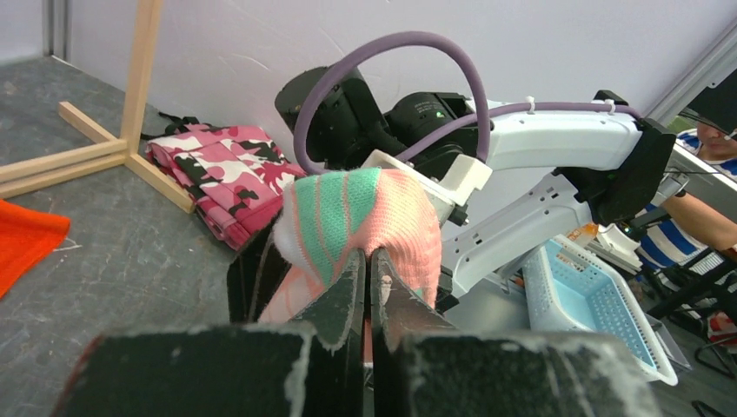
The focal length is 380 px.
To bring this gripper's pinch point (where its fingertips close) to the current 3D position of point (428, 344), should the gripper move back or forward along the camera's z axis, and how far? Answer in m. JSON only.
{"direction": "back", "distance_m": 0.116}

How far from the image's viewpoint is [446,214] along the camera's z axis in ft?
0.71

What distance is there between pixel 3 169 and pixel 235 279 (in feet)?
1.22

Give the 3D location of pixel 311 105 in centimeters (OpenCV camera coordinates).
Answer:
(-4.0, -6.6, 23.7)

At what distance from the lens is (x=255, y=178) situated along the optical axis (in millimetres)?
627

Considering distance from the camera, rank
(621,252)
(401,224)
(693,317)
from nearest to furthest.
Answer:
(401,224) → (621,252) → (693,317)

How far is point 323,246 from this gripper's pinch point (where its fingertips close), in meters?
0.02

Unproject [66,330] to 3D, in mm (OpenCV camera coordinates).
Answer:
(-312, 122, 376)

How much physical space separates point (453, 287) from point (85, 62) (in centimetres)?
81.2

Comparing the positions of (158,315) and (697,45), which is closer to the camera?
(158,315)

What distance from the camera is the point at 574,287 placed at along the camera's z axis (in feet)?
3.11

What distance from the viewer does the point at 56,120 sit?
0.58 metres

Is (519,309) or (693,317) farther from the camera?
(693,317)

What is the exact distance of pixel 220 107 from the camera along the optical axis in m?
0.75

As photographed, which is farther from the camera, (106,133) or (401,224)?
(106,133)

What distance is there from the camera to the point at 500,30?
2.023ft

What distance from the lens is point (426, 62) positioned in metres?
0.66

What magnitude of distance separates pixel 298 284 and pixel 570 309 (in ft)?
2.89

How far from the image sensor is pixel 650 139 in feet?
1.20

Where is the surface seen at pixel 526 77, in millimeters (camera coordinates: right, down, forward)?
(264, -230, 649)

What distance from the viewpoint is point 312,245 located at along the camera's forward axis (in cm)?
15.3

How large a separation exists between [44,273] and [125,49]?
1.629ft

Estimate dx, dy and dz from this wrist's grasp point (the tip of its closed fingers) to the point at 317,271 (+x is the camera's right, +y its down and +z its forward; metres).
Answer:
(-0.021, 0.007, 0.006)

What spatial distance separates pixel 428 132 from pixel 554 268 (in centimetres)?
78.1

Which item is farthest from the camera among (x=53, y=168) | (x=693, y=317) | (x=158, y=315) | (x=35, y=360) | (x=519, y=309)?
(x=693, y=317)

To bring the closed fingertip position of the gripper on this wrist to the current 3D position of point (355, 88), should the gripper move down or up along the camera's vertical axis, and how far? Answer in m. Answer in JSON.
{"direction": "up", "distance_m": 0.108}

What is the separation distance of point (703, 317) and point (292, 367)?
4.21 m
